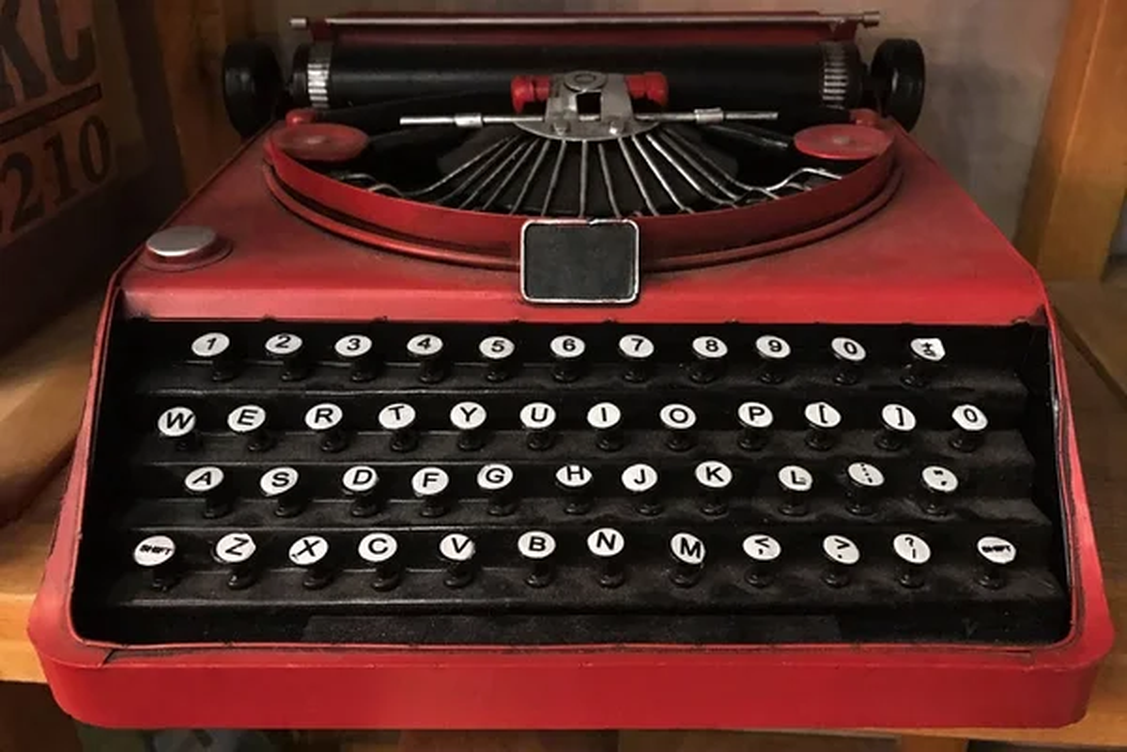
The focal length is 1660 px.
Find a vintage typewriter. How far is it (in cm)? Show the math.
Position in the image: (579, 405)
Endpoints: (91, 412), (1067, 397)
Apparent span = sqrt((1067 - 91)^2 + (412 - 397)^2) = 976 px
Real span: about 28.1 cm
Distance from the camera = focal length * real span / apparent span = 1660 * 28.1 / 976 = 47.8 cm
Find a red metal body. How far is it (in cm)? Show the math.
Position in the image: (586, 681)
Endpoints: (61, 523), (1075, 470)
Apparent span = sqrt((1075 - 61)^2 + (523 - 470)^2) = 1015 px
Real span: about 27.5 cm
Distance from the camera = focal length * real span / apparent span = 1660 * 27.5 / 1015 = 45.0 cm
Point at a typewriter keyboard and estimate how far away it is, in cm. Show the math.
Position in the image: (570, 485)
Endpoints: (89, 485), (1058, 485)
Apparent span = 1058 - 89 = 969 px
Real span: about 27.5 cm
Distance from the camera = focal length * real span / apparent span = 1660 * 27.5 / 969 = 47.1 cm
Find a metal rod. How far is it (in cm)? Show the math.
Position in the image: (588, 17)
Endpoints: (290, 23), (876, 17)
Apparent span = sqrt((876 - 290)^2 + (23 - 17)^2) = 586 px
Real span: about 22.0 cm
Distance from the camera = focal length * real span / apparent span = 1660 * 22.0 / 586 = 62.3 cm
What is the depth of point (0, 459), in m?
0.503
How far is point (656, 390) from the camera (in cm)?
47.6
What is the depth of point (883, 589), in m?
0.455
